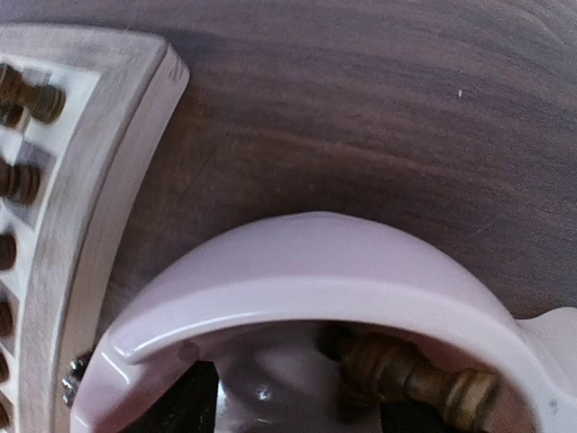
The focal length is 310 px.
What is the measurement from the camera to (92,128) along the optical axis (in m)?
0.088

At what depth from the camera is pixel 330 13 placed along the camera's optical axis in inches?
4.32

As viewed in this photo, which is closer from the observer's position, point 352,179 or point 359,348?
point 359,348

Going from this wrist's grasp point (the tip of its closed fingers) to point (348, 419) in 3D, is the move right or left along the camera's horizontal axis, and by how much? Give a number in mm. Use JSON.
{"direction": "right", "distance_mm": 19}

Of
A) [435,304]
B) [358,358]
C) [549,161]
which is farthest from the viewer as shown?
[549,161]

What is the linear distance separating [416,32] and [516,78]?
0.049m

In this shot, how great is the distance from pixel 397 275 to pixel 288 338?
0.186ft

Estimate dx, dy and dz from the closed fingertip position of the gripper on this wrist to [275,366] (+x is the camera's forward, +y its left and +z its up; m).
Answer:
(0.003, 0.007, 0.003)

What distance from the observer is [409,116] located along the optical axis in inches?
4.05

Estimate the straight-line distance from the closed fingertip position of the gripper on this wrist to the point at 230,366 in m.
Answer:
0.023

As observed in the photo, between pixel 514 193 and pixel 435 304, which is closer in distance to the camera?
pixel 435 304

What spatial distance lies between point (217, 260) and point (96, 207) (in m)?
0.060

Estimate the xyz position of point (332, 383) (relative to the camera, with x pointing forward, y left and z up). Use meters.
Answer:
(0.093, -0.013, -0.058)

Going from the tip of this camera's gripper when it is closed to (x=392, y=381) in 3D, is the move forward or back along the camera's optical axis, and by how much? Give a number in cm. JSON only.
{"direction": "back", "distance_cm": 2.9}

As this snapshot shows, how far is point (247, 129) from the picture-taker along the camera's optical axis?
10.8cm

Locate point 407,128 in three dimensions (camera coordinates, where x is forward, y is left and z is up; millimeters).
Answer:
(103, -41, 31)

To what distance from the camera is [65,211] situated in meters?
0.086

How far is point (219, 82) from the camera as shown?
111 mm

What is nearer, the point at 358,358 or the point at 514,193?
the point at 358,358

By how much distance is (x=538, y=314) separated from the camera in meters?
0.091

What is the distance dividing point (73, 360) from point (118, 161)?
0.083m

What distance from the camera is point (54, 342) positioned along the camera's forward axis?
0.083 metres

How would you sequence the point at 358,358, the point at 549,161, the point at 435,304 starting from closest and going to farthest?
the point at 435,304
the point at 358,358
the point at 549,161

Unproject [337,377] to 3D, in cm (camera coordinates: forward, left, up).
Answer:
(9.2, -1.5, -5.5)

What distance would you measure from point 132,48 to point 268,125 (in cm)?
5.9

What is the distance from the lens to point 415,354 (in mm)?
64
